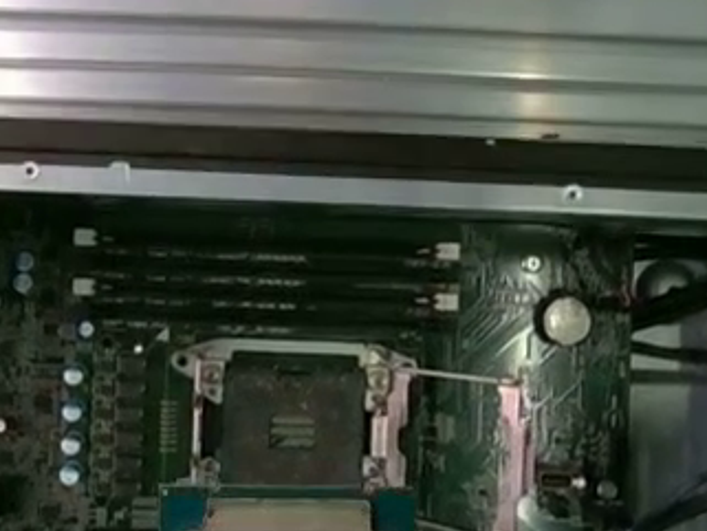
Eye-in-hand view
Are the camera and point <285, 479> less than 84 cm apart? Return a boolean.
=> True
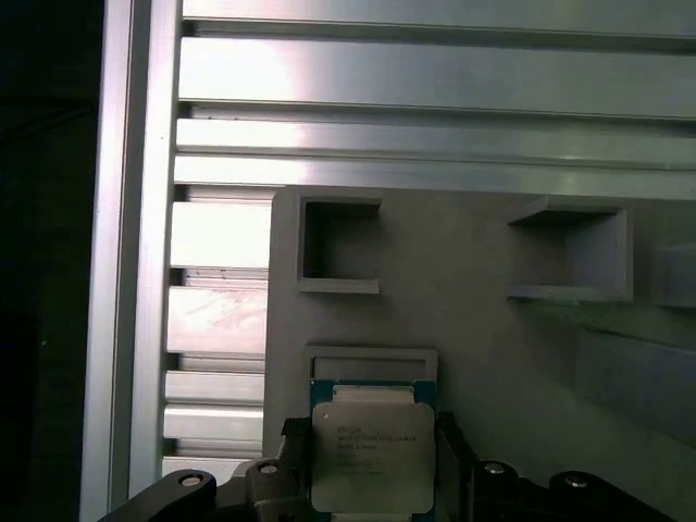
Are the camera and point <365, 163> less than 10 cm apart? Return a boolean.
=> False
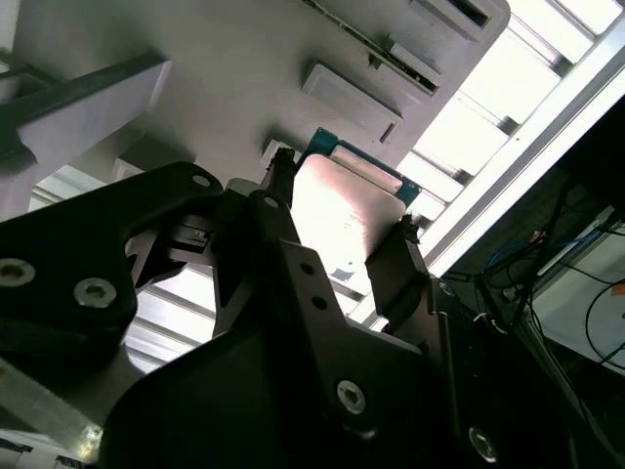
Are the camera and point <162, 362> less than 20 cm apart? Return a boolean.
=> False
